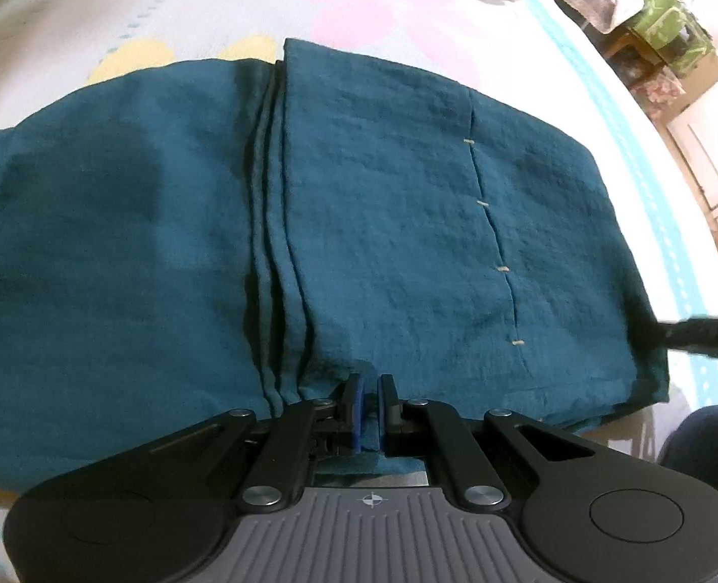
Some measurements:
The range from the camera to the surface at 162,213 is 5.7 in.
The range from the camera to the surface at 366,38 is 10.5 in.
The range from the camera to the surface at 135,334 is 5.1 in.
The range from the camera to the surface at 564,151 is 9.4 in.
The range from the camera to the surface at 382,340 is 6.1 in.
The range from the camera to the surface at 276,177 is 6.4 in.
